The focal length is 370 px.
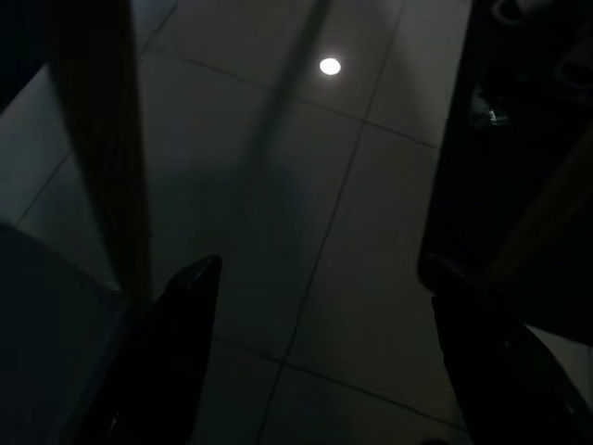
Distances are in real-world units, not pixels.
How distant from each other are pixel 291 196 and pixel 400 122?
13.35 inches

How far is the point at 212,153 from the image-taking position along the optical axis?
0.832m

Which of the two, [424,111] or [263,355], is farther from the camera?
[424,111]

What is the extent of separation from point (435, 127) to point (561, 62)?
0.487 meters

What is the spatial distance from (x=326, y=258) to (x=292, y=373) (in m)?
0.234

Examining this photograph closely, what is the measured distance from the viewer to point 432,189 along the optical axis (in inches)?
33.50

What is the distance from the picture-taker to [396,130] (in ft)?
2.954

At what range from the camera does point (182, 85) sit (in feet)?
2.869

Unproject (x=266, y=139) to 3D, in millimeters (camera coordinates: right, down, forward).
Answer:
(-71, -193, 856)

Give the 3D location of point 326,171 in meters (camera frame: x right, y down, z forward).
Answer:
(0.067, -0.118, 0.843)

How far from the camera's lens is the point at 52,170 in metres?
0.806

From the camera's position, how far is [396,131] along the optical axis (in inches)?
35.45

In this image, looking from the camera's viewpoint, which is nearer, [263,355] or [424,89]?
[263,355]

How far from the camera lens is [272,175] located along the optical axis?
829 millimetres

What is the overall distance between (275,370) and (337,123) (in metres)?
0.566

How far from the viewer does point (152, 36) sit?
0.911 metres

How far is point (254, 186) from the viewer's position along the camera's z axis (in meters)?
0.816

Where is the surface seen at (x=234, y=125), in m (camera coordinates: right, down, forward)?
(-0.144, -0.226, 0.859)

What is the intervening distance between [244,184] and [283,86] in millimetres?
278

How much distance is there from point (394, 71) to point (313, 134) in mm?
304
